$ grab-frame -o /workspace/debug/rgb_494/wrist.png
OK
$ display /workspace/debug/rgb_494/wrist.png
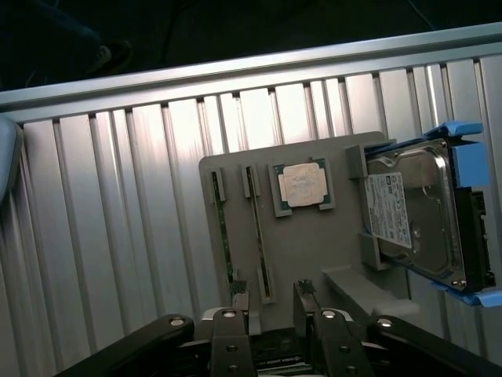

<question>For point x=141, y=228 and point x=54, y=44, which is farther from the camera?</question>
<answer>point x=54, y=44</answer>
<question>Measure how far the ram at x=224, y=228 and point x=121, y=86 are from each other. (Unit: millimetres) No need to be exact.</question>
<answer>193 mm</answer>
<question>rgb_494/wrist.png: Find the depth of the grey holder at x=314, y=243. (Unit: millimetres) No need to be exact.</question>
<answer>338 mm</answer>
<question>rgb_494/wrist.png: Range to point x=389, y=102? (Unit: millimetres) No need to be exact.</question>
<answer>349 mm</answer>
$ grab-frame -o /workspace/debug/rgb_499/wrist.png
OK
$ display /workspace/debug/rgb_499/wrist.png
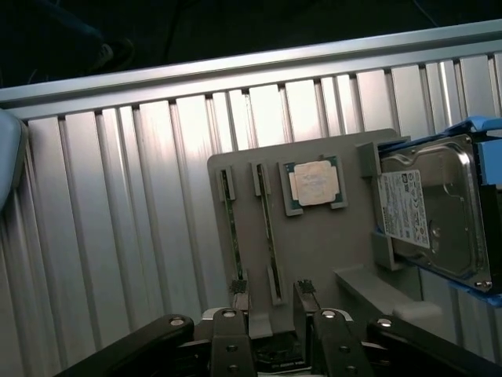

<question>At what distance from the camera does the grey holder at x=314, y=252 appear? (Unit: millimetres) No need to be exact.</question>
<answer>330 mm</answer>
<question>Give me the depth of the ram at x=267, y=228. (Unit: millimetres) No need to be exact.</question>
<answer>318 mm</answer>
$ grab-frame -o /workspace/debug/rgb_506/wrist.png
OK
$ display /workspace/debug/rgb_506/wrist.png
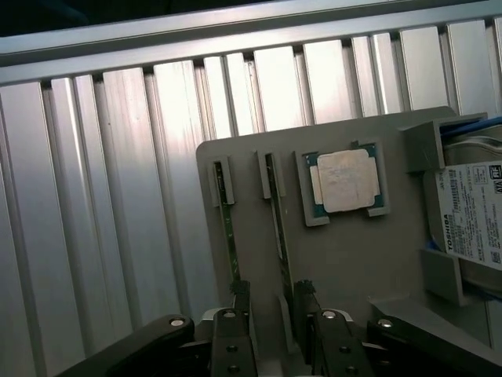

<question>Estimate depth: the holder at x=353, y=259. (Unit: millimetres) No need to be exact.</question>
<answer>239 mm</answer>
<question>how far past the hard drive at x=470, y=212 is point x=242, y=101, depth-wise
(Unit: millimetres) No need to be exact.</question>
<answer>57 mm</answer>
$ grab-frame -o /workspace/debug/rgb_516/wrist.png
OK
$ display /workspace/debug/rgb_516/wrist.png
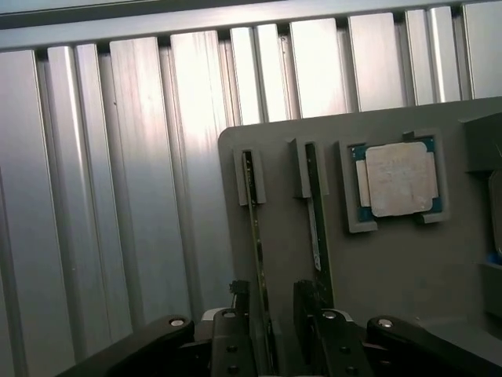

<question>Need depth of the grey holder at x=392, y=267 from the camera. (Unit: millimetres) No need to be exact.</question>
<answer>200 mm</answer>
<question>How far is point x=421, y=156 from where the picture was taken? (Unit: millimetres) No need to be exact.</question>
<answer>186 mm</answer>
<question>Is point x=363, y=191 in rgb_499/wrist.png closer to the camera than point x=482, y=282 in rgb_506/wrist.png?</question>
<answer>no</answer>
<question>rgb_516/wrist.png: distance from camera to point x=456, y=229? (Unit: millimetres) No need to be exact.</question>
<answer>201 mm</answer>
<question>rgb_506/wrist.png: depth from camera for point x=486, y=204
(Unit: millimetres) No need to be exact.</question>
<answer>176 mm</answer>
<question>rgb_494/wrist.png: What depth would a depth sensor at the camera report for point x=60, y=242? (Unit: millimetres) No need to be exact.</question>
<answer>337 mm</answer>
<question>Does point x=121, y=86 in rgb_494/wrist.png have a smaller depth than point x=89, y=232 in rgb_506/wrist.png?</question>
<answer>no</answer>
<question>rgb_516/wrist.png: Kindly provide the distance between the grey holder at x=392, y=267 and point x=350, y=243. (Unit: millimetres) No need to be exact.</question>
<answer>32 mm</answer>
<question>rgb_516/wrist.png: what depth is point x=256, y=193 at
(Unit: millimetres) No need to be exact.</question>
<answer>175 mm</answer>
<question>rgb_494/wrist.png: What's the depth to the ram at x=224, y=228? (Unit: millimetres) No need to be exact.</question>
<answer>330 mm</answer>
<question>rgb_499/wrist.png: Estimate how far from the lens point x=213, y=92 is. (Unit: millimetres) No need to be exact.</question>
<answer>337 mm</answer>
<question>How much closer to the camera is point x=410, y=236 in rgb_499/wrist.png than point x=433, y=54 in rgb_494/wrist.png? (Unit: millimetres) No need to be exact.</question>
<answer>89 mm</answer>
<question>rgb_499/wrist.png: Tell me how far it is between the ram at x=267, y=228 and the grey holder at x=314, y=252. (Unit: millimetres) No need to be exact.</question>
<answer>59 mm</answer>
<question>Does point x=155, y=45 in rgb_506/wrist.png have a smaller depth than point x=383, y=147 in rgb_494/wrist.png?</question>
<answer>yes</answer>
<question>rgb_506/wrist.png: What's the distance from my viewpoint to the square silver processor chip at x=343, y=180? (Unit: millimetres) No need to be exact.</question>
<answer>225 mm</answer>
